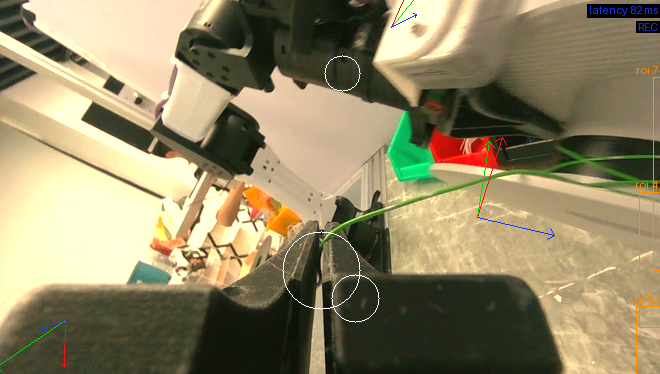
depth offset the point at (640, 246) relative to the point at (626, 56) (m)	0.193
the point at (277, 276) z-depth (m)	0.085
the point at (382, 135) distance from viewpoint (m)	0.886
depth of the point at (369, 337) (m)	0.030
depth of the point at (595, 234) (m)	0.364
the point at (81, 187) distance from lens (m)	3.063
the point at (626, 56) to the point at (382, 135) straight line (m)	0.758
